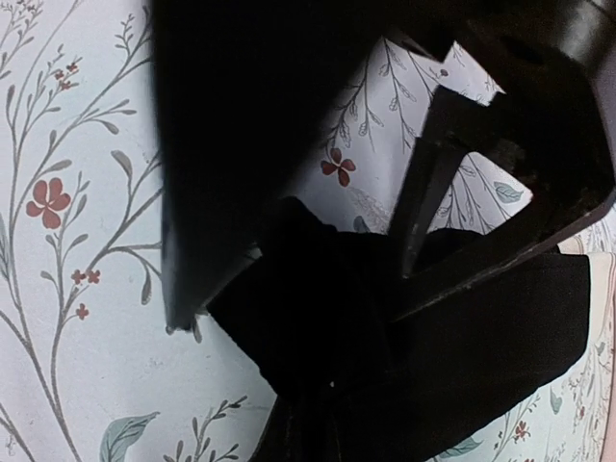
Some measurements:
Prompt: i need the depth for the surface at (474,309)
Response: 0.131 metres.

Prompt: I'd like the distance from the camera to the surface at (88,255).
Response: 0.082 metres.

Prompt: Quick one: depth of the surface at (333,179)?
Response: 0.122 metres.

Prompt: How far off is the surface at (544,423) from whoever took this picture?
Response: 0.146 metres.

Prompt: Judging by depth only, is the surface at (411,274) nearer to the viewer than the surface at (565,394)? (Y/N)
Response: Y.

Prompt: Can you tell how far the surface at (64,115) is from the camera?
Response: 0.086 metres.

